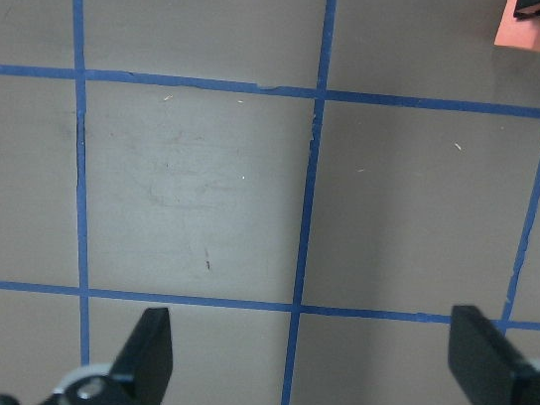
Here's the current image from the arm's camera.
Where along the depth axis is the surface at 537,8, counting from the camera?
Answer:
About 34.9 centimetres from the camera.
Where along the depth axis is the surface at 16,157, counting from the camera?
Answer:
About 48.4 centimetres from the camera.
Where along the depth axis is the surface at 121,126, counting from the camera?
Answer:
About 47.4 centimetres from the camera.
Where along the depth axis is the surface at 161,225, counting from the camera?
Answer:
About 50.2 centimetres from the camera.
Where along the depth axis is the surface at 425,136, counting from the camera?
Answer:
About 47.3 centimetres from the camera.
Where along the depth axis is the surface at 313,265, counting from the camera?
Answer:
About 51.2 centimetres from the camera.
